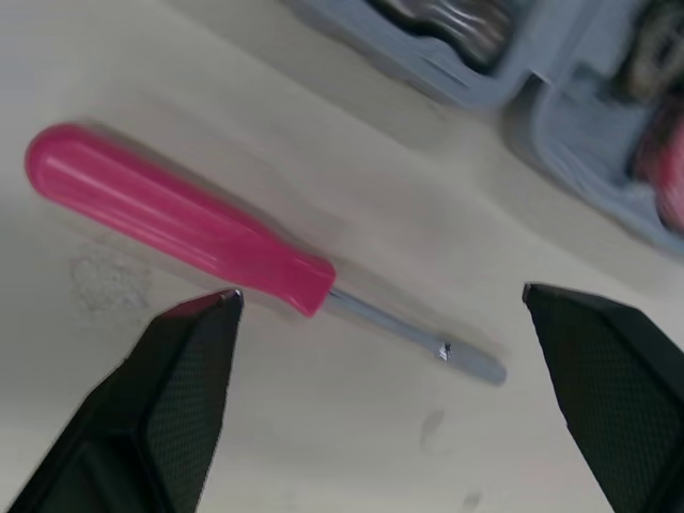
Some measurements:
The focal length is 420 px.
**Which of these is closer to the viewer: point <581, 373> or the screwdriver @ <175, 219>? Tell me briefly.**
Point <581, 373> is in front.

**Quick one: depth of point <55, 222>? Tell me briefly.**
114 mm, roughly.

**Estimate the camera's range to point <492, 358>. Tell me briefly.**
Around 165 mm.

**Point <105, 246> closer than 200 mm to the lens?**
yes

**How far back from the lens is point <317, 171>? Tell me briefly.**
That's 127 mm.

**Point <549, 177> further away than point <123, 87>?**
yes

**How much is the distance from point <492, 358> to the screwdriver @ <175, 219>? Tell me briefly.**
It comes to 127 mm.

